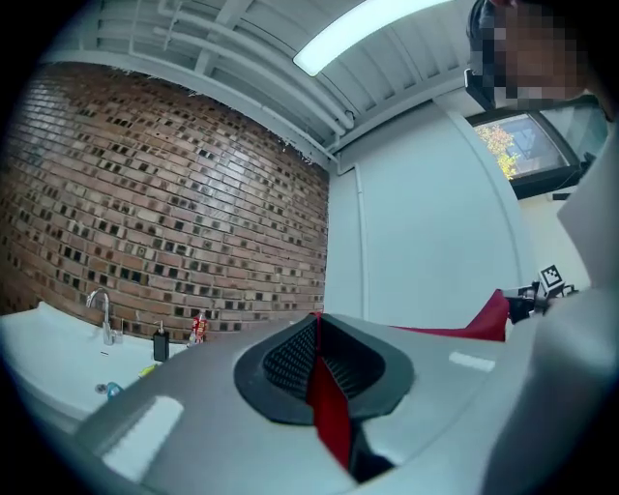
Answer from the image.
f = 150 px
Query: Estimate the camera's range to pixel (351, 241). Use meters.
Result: Pixel (351, 241) sits about 1.145 meters away.
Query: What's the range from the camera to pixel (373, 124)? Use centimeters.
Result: Close to 114.0 centimeters.
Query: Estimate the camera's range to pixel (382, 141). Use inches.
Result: Somewhere near 44.8 inches.
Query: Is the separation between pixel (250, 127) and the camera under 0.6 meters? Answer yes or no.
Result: no
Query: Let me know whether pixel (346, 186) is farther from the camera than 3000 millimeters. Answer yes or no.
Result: no
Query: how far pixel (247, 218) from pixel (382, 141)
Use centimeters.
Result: Roughly 137.3 centimeters.
